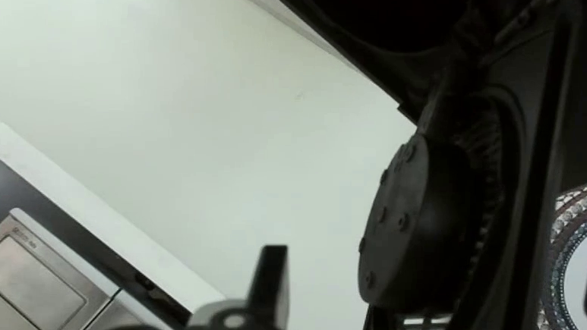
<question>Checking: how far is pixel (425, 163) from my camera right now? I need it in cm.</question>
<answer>22.0</answer>
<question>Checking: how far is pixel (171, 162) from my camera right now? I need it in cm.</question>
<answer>79.9</answer>
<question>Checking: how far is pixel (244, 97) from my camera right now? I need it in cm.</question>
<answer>83.2</answer>
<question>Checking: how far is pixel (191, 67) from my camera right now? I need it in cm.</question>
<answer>85.7</answer>
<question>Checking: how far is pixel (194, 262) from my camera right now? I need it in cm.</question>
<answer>74.2</answer>
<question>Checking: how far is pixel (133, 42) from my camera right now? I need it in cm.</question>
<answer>87.8</answer>
